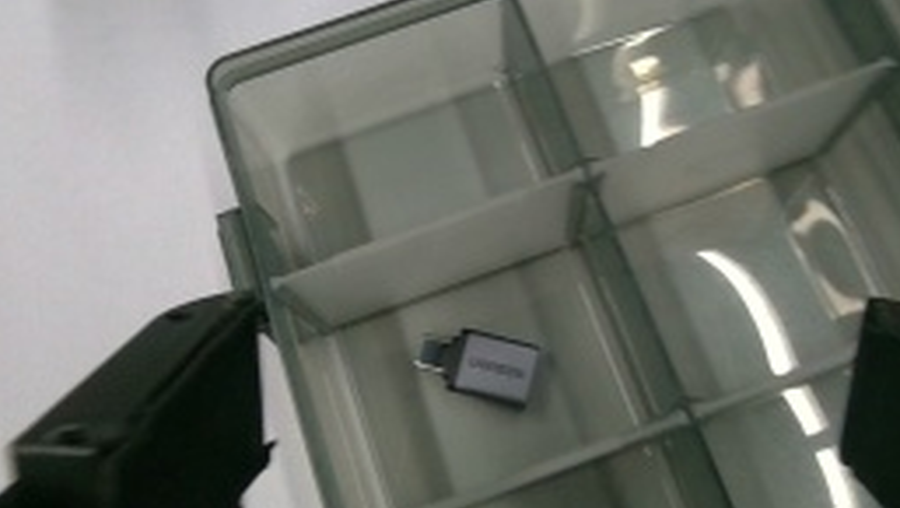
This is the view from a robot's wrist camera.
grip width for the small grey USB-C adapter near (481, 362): 1.3 cm
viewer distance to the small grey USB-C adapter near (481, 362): 17.1 cm
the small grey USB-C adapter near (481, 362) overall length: 2.7 cm
